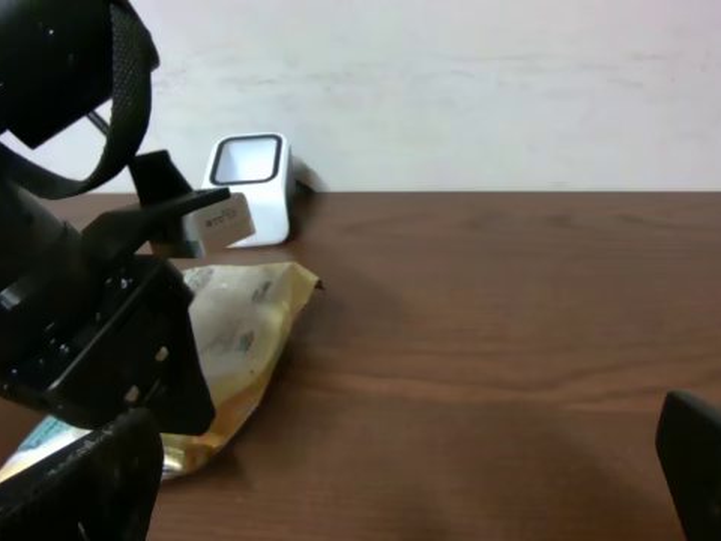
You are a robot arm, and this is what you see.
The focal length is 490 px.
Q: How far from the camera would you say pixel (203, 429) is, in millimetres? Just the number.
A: 255
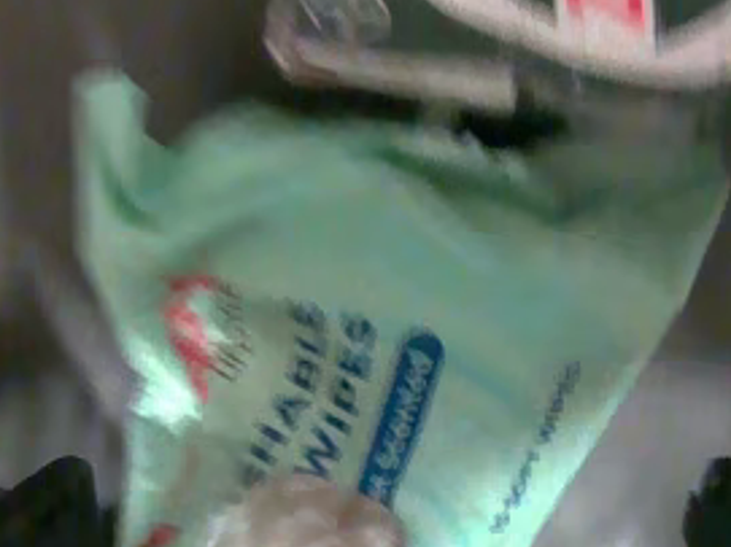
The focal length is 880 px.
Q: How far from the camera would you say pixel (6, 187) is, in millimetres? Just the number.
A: 115
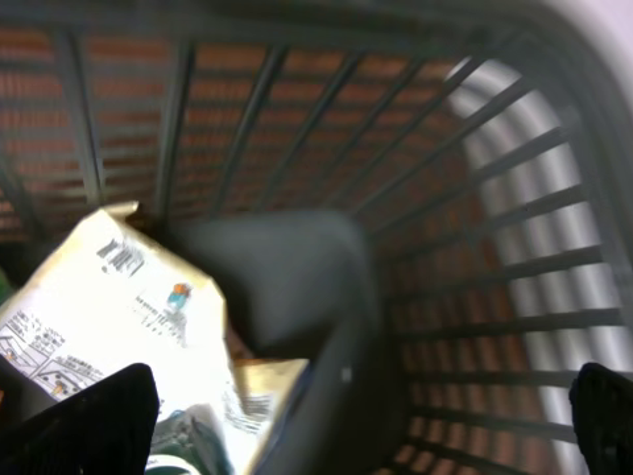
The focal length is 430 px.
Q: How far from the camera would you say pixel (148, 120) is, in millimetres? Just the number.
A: 205
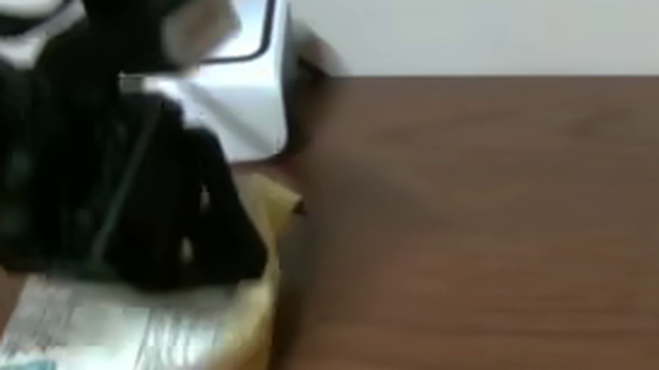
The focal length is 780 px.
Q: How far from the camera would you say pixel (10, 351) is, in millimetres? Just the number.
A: 335
